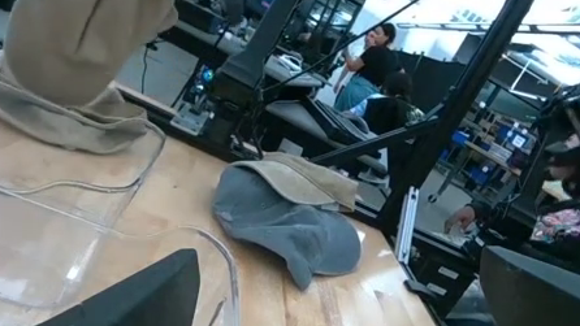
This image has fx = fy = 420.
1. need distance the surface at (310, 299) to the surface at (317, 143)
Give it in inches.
Approximately 26.6 in
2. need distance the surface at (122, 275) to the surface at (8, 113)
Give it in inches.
Approximately 10.6 in
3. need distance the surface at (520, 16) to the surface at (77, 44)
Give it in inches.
Approximately 26.9 in
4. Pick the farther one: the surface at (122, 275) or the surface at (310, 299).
The surface at (310, 299)
